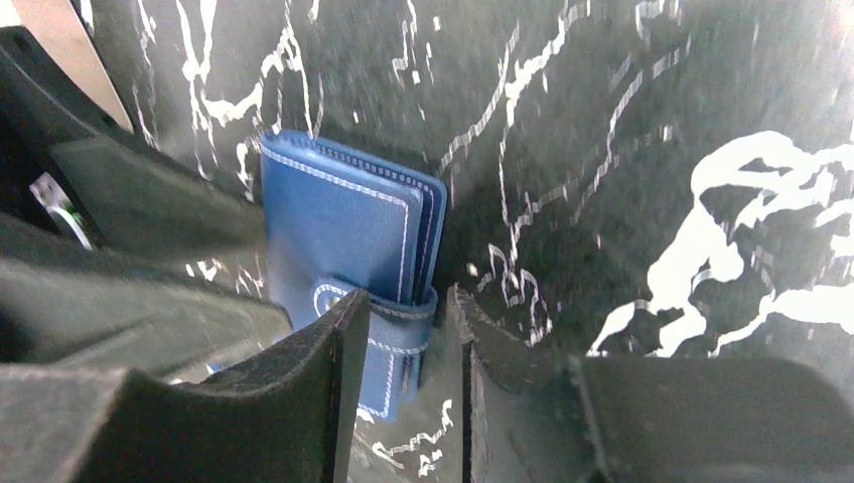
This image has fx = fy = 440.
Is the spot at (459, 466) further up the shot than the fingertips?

no

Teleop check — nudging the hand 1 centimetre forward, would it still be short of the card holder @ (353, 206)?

yes

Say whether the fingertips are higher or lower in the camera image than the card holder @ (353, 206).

lower

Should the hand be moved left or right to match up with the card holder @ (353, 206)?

left

